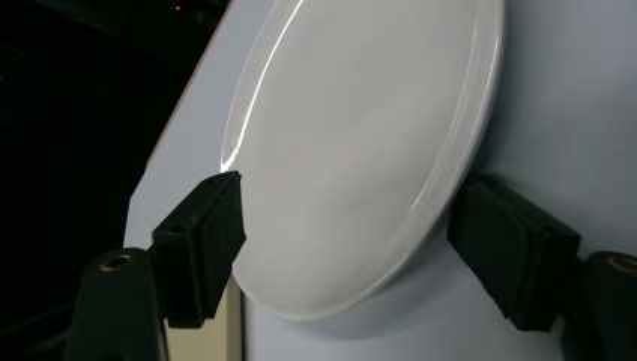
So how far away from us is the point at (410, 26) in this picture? Estimated at 5.4 in.
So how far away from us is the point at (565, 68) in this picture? Estimated at 3.7 in.
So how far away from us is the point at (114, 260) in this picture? Estimated at 2.8 in.
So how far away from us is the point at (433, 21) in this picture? Estimated at 5.0 in.
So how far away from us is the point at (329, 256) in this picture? Estimated at 5.6 in.
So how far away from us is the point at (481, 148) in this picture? Estimated at 4.3 in.
